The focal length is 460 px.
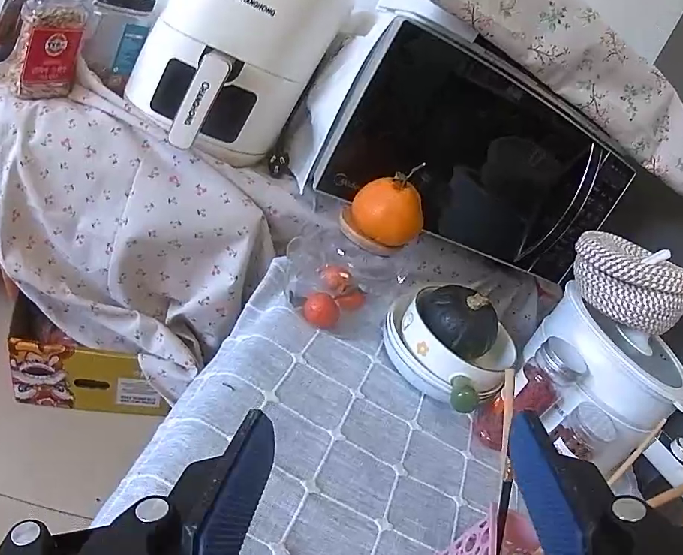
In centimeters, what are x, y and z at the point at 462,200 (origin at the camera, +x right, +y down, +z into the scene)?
(16.7, -10.9, 62.3)

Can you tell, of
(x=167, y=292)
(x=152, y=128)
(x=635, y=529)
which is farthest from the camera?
(x=167, y=292)

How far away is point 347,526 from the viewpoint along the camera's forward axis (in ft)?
1.151

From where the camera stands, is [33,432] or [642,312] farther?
[33,432]

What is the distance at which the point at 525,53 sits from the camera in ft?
1.578

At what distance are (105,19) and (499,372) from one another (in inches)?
28.02

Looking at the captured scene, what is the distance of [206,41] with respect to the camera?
1.646 ft

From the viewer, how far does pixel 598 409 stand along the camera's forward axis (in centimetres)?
45.0

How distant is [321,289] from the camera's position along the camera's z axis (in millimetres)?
558

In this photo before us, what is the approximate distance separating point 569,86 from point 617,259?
240mm

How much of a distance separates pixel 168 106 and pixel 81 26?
0.619 ft

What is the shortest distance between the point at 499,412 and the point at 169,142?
0.502 metres

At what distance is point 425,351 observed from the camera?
520 mm

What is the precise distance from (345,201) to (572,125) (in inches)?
13.23

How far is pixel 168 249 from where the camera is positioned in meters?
0.580

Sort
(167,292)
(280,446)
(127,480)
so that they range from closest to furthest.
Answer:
(127,480)
(280,446)
(167,292)

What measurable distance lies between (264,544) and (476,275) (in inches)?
21.35

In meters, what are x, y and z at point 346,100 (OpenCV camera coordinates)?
(0.002, -0.214, 0.532)

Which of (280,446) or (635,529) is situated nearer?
(635,529)

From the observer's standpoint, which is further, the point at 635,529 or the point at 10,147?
the point at 10,147

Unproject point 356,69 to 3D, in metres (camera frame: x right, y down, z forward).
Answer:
(0.013, -0.256, 0.529)

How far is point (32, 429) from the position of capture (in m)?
0.574

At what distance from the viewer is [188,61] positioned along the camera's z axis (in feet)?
1.669
